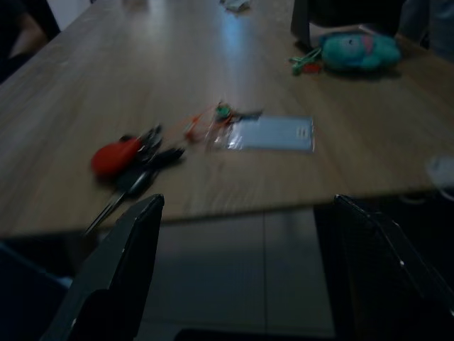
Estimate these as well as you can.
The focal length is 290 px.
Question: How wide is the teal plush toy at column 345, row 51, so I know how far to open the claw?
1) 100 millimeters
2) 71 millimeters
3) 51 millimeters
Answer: 3

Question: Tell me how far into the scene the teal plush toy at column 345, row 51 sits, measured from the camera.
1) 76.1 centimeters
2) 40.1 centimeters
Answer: 2

